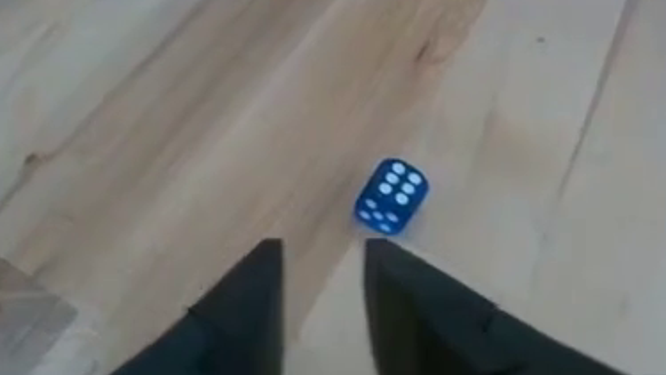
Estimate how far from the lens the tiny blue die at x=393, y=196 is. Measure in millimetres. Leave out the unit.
143
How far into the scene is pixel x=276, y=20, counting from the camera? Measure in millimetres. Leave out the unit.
178
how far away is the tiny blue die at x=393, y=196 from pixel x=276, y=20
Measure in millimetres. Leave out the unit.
73
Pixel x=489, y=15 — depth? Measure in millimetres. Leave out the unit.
199
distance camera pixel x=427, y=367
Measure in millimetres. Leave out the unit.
79
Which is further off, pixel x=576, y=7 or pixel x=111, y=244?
pixel x=576, y=7
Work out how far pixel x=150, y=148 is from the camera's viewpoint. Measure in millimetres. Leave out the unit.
147
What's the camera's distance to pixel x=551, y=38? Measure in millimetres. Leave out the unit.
200
